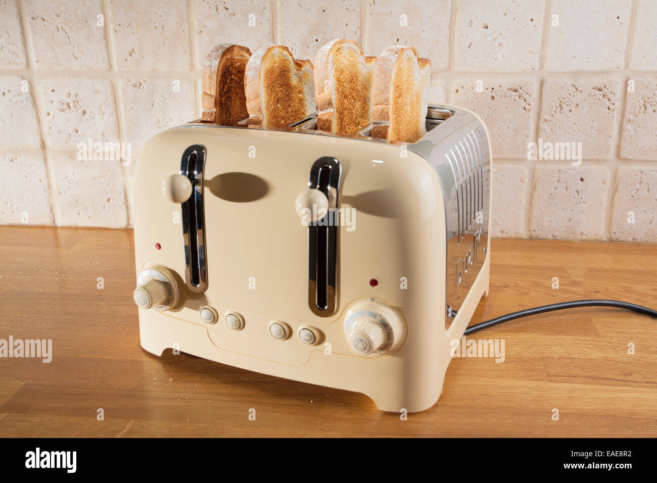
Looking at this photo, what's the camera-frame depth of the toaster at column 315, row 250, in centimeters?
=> Estimated at 77.3 centimeters.
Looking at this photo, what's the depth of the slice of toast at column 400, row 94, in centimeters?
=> Estimated at 85.5 centimeters.
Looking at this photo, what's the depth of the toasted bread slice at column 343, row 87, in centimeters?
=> Estimated at 86.1 centimeters.
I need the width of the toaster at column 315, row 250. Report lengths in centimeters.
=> I'd estimate 31.3 centimeters.
